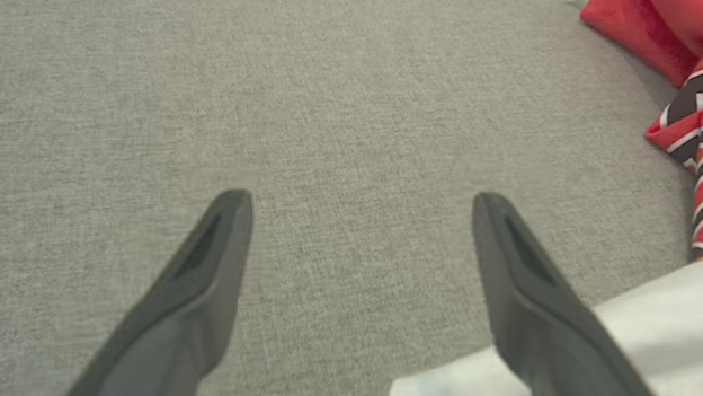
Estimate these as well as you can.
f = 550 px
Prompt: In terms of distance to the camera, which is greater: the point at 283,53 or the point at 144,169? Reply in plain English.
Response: When the point at 283,53 and the point at 144,169 are compared by camera distance, the farther is the point at 283,53.

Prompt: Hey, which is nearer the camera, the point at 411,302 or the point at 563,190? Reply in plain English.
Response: Comparing how far the point at 411,302 and the point at 563,190 are from the camera, the nearer is the point at 411,302.

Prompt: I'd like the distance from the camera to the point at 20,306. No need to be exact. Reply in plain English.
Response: The point at 20,306 appears at a camera distance of 6 inches.

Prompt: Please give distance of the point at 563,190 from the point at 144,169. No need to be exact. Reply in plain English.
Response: The vector from the point at 563,190 to the point at 144,169 has a length of 6 inches.

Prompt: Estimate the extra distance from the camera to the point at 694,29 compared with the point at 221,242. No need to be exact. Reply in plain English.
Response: Depth-wise, the point at 694,29 exceeds the point at 221,242 by 7 inches.

